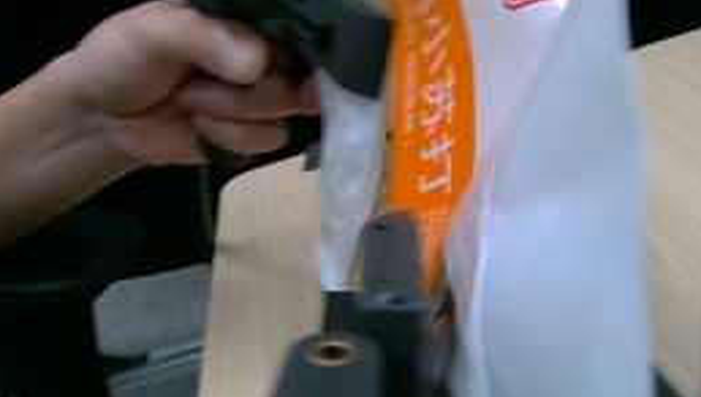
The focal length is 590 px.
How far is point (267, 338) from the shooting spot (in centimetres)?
33.5

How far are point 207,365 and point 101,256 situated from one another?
11.7cm

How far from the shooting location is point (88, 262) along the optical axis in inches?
15.19

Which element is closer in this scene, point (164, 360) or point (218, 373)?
point (218, 373)

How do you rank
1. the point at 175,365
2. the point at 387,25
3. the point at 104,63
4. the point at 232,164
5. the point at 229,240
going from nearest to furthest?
the point at 387,25
the point at 104,63
the point at 232,164
the point at 229,240
the point at 175,365

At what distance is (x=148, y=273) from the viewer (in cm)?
128.4

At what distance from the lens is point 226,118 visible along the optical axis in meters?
0.27

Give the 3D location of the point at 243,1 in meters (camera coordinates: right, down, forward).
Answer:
(-0.037, -0.069, 0.210)

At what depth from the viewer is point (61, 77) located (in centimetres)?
29.5

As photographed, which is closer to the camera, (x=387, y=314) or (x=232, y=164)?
(x=387, y=314)

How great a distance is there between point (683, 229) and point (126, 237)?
34.7 cm

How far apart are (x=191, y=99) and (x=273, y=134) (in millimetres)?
40

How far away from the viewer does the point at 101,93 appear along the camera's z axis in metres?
0.28

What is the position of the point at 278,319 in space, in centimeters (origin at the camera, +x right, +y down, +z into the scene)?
(-4.2, 7.1, 34.5)

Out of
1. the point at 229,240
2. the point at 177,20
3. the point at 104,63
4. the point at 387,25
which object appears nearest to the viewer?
the point at 387,25

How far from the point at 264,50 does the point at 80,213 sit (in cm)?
26.3

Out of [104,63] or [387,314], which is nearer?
[387,314]

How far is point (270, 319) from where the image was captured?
13.68 inches

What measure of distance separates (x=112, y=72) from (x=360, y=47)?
0.15 metres

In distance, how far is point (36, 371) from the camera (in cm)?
43.5

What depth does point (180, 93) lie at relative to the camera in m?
0.28

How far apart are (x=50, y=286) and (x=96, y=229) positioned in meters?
0.06

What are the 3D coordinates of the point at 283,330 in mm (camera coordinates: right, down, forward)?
(-38, 75, 337)
